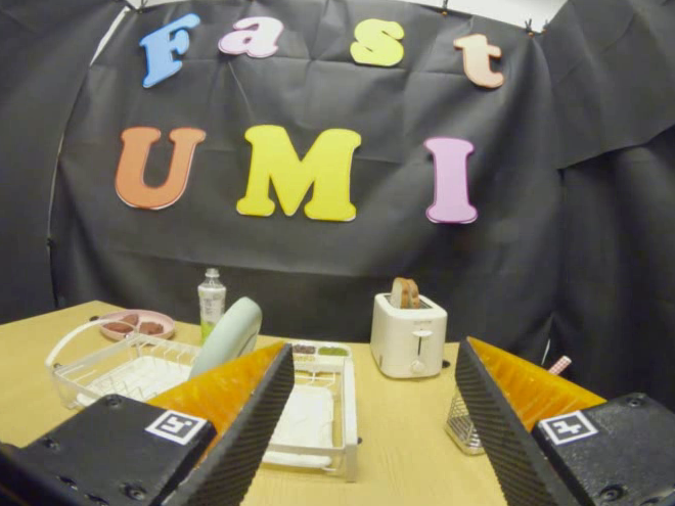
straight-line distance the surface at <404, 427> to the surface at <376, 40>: 48.1 inches
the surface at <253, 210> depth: 35.9 inches
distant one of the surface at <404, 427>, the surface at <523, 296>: the surface at <523, 296>
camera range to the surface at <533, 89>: 35.2 inches
